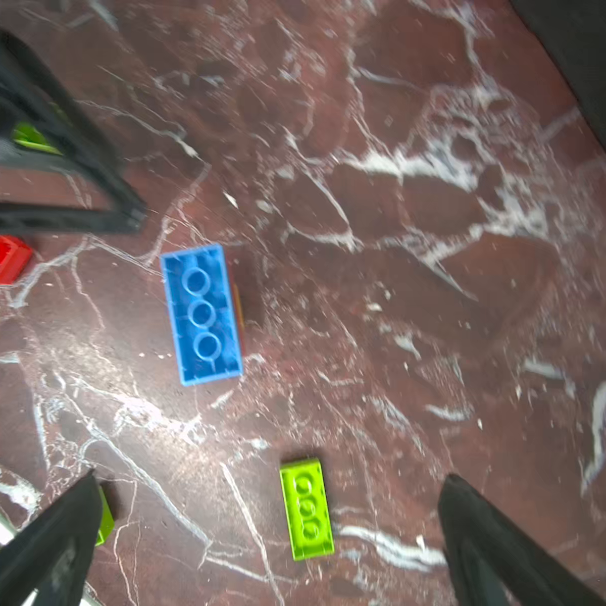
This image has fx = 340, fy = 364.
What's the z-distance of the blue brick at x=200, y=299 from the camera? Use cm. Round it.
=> around 18 cm
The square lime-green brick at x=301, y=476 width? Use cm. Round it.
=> around 3 cm
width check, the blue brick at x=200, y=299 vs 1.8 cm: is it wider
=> yes
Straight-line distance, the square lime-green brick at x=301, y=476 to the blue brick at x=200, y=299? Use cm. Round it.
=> around 17 cm
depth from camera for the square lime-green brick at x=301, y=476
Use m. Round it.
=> around 0.27 m
